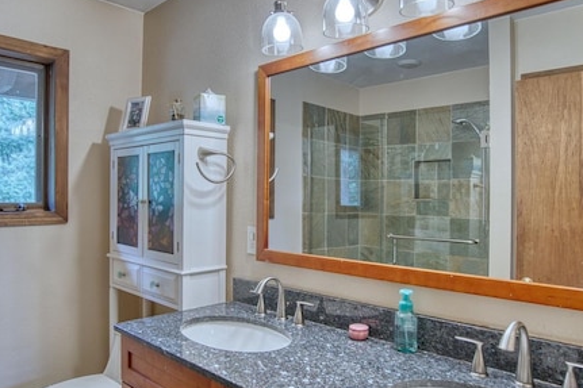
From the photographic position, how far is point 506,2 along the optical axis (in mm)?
1138

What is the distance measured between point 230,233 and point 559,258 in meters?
1.28

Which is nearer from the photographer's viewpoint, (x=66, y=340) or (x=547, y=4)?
(x=547, y=4)

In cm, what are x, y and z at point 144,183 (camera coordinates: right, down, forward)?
(-69, -5, 196)

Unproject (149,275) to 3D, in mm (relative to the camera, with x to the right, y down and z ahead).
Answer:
(-656, 375, 1920)

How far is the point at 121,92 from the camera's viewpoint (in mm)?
2439

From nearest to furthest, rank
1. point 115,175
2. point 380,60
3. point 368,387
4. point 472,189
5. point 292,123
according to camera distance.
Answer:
point 368,387, point 472,189, point 380,60, point 292,123, point 115,175

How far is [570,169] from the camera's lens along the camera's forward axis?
1.04m

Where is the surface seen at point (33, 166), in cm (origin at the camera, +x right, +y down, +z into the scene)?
(-136, -14, 219)

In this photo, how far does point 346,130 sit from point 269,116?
0.37 m

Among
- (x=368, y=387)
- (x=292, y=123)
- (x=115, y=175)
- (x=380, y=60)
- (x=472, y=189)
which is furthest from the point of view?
(x=115, y=175)

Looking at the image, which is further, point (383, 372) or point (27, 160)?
point (27, 160)

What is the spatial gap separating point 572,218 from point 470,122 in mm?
376

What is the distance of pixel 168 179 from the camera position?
1825mm

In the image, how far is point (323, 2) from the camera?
1574mm

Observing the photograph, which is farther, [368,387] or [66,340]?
[66,340]

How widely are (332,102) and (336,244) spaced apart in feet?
1.78

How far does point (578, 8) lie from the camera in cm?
103

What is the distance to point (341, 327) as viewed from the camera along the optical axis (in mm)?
1455

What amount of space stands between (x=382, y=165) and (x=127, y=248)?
1342 millimetres

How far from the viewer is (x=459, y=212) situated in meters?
1.24

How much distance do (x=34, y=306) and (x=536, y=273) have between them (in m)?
2.21

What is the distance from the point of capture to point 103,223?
2.37 meters
